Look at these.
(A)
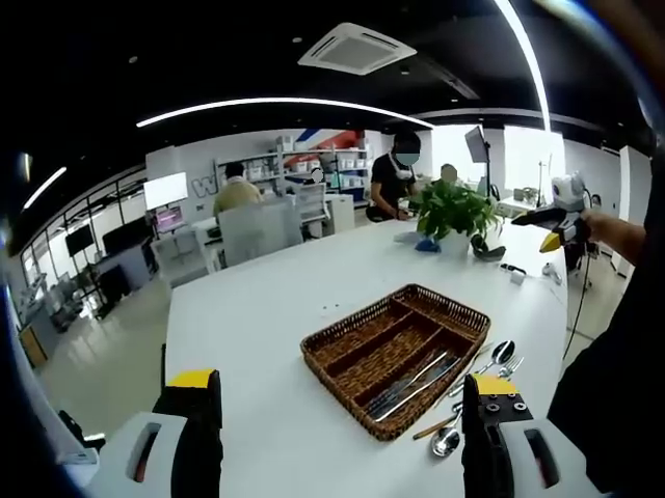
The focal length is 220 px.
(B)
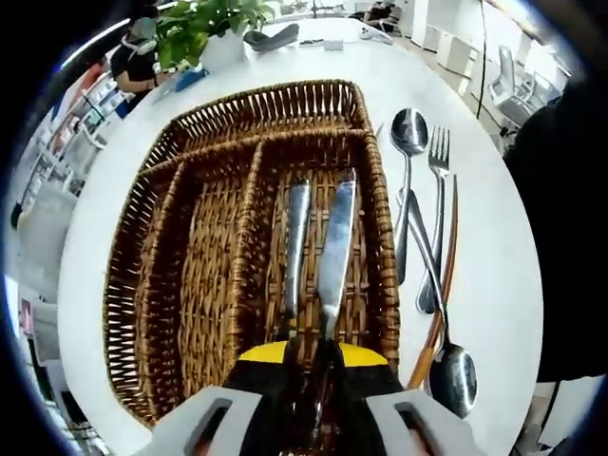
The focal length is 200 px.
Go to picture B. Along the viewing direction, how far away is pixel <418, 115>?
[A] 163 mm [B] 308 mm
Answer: [A]
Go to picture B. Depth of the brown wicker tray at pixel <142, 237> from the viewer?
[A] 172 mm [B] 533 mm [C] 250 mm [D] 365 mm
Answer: [A]
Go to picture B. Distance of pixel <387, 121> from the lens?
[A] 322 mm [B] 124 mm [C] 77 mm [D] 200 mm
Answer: [D]
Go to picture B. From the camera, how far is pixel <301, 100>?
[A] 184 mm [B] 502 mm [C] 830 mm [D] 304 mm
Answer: [A]
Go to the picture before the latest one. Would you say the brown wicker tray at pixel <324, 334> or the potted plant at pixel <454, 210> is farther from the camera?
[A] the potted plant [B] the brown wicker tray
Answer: [A]
